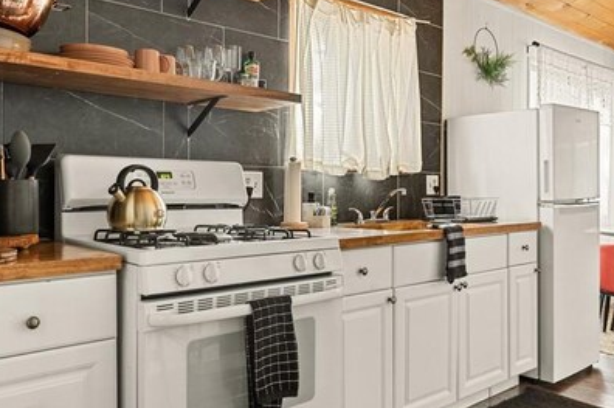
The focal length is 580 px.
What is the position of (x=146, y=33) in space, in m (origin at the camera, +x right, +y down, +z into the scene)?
(-0.67, -0.71, 2.39)

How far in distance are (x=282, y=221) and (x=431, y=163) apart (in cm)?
139

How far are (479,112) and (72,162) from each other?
3012 millimetres

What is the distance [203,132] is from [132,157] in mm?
390

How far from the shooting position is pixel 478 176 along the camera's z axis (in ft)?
12.1

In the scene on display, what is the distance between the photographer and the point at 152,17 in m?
2.40

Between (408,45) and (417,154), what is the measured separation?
0.66 metres

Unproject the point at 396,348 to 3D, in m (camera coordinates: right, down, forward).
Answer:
(0.38, 0.61, 2.52)

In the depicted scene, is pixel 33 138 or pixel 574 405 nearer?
pixel 33 138

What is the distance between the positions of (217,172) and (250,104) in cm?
34

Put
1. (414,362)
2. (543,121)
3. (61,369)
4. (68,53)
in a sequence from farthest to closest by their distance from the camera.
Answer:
(543,121) > (414,362) > (68,53) > (61,369)

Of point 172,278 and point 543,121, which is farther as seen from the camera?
point 543,121

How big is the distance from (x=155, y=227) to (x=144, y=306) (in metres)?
0.38

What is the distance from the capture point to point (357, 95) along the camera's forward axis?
3.24m

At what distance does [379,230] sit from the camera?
276cm

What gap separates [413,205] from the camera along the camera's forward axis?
3655 millimetres

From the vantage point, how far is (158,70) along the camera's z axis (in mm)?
2132

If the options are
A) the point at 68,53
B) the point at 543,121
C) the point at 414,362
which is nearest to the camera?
the point at 68,53

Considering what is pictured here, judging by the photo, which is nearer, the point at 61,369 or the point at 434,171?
the point at 61,369

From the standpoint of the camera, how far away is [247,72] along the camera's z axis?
8.31 ft

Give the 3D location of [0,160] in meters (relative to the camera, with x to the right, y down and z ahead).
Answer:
(-0.95, -0.14, 1.78)

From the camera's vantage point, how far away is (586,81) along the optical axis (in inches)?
215

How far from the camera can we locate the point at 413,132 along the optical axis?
3587 millimetres
